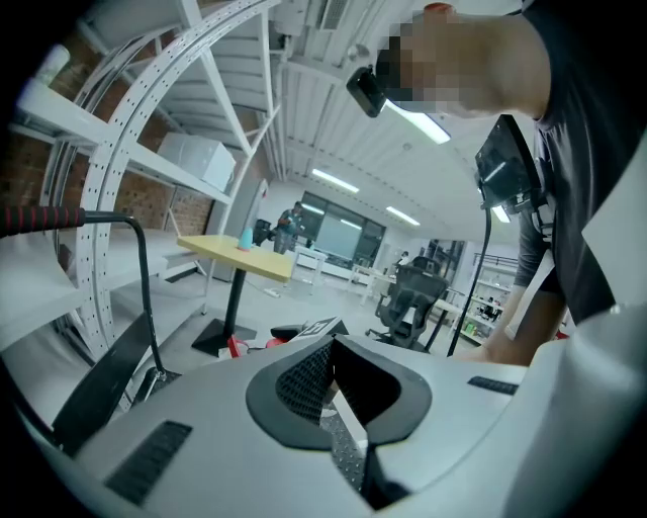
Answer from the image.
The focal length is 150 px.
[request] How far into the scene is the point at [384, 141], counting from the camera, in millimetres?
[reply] Looks like 2108 mm.
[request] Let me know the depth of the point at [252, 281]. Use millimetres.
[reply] That's 2357 mm.
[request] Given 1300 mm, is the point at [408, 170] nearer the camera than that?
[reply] No.
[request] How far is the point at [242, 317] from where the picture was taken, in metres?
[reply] Roughly 1.355 m from the viewpoint.
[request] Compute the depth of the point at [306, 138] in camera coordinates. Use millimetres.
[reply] Roughly 2663 mm.
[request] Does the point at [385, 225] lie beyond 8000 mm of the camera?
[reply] No.
